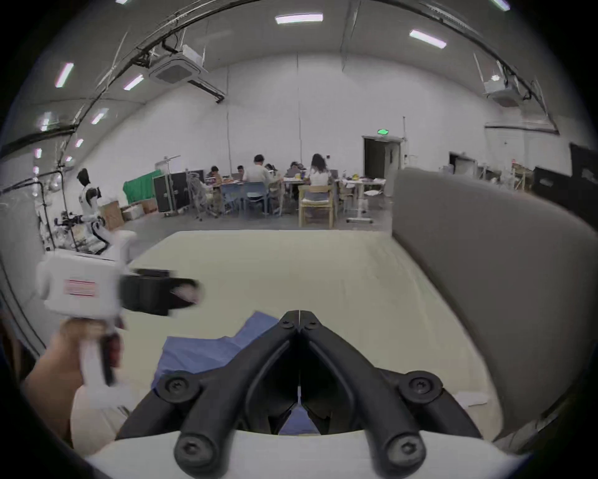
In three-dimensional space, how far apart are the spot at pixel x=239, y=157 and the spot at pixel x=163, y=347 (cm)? 638.4 centimeters.
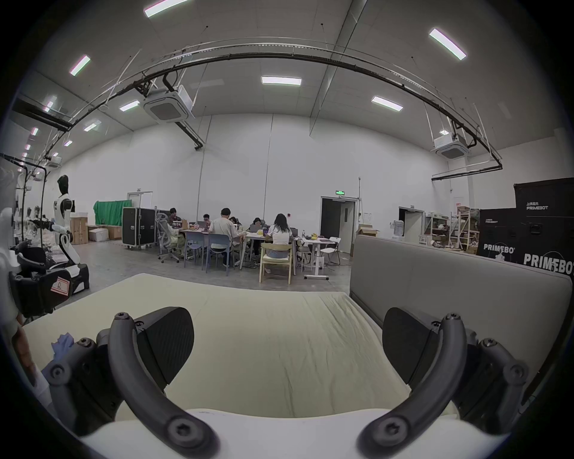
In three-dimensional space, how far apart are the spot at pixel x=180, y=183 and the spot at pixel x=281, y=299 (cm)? 661.3 centimeters.
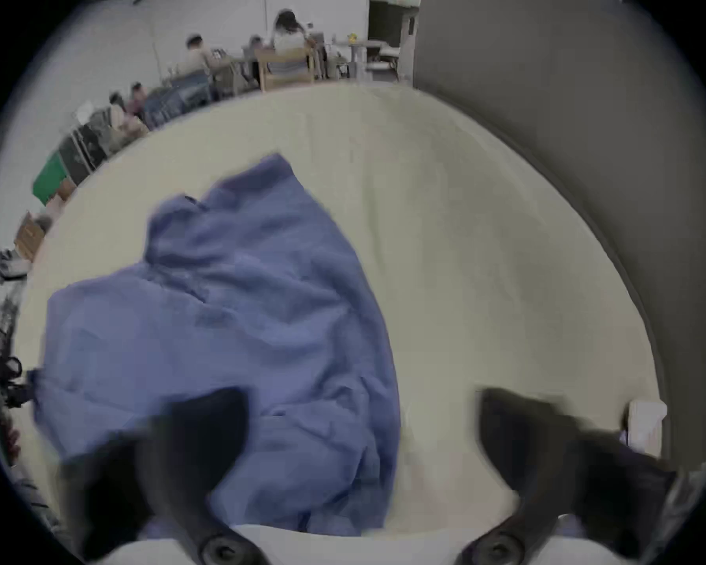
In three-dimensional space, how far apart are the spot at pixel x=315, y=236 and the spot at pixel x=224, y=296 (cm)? 11.2 centimeters.
